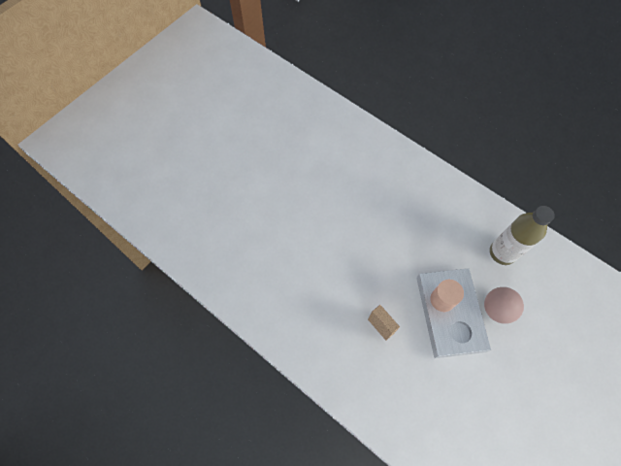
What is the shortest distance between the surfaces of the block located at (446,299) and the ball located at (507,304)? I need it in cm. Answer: 0.9 centimeters
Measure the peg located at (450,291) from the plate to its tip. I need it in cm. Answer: 5.2 centimeters
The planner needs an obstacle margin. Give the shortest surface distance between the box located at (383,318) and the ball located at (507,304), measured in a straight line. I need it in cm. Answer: 17.1 centimeters
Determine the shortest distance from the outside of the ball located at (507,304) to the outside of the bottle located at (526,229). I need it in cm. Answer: 6.0 centimeters
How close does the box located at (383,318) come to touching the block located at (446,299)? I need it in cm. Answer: 6.5 centimeters
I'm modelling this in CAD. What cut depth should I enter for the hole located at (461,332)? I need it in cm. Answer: 1.2 centimeters
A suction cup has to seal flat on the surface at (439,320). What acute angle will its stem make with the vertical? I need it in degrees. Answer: 0 degrees
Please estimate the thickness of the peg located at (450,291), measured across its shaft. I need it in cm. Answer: 4.6 centimeters
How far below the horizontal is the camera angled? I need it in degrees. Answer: 67 degrees
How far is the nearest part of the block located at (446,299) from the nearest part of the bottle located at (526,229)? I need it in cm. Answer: 6.5 centimeters
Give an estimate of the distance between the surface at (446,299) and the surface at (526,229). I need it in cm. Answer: 17.9 centimeters
